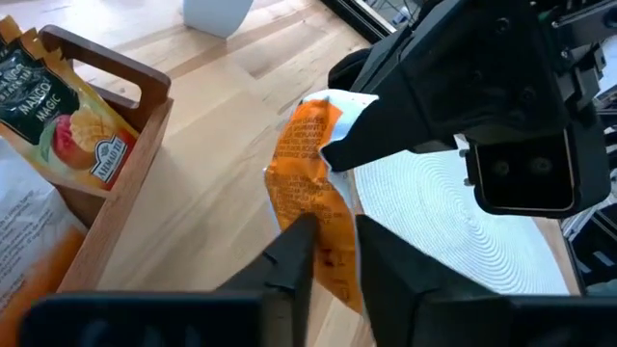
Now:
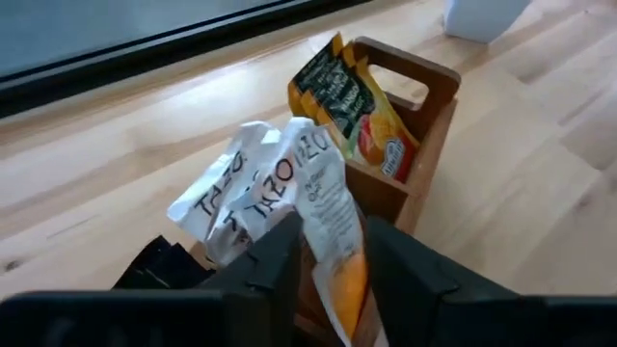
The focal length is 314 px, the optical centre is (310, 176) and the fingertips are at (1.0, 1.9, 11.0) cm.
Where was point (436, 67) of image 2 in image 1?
[143, 68]
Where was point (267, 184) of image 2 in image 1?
out of view
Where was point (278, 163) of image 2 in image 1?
out of view
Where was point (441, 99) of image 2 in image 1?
[154, 99]
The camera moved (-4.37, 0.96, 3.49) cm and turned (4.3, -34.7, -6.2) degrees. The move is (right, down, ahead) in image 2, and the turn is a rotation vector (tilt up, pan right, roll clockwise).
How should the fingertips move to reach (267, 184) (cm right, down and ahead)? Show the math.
Match in image 1: out of view, so can't triangulate
Estimated depth: about 11.3 cm
Right of the camera = (x - centre x) * depth / focal length = (267 - 310) * 11.3 / 314 = -1.5 cm
Down from the camera = (y - centre y) * depth / focal length = (184 - 176) * 11.3 / 314 = 0.3 cm
From the fingertips = (right, down, depth) - fingertips = (-1.5, 0.3, 11.3) - (1.0, 1.9, 11.0) = (-2.5, -1.6, 0.3) cm
Would closing now pinch that exact spot? maybe
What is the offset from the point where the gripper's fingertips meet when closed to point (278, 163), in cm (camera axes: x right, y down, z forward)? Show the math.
Match in image 1: out of view, so can't triangulate
Estimated depth: about 11.7 cm
Right of the camera = (x - centre x) * depth / focal length = (278 - 310) * 11.7 / 314 = -1.2 cm
Down from the camera = (y - centre y) * depth / focal length = (163 - 176) * 11.7 / 314 = -0.5 cm
From the fingertips = (right, down, depth) - fingertips = (-1.2, -0.5, 11.7) - (1.0, 1.9, 11.0) = (-2.2, -2.4, 0.7) cm
Would closing now pinch that exact spot? no
